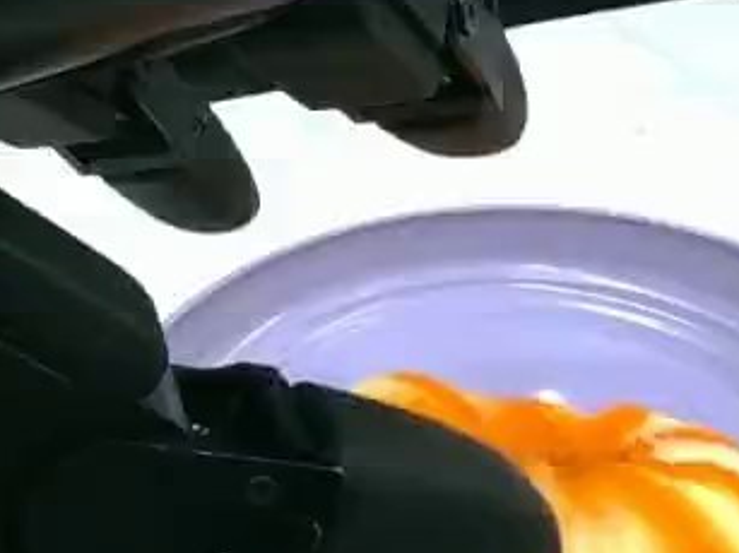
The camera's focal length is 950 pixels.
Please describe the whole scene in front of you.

Black gripper fingers reach in from the left and top of the view. Below them is a round purple dish holding a glossy orange and pale item. The surface around the dish is bright white.

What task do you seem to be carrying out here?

I seem to be picking up something from a dish or placing it there.

Check the photo: how much farther is the spot at (699, 25) than the spot at (292, 299) (cm)?

23.5

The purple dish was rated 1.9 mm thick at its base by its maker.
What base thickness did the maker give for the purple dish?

1.9 mm

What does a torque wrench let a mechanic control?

How tightly a bolt is turned

Can you tell how far the plate @ (713, 354) is from the camera (cm)?

26.2

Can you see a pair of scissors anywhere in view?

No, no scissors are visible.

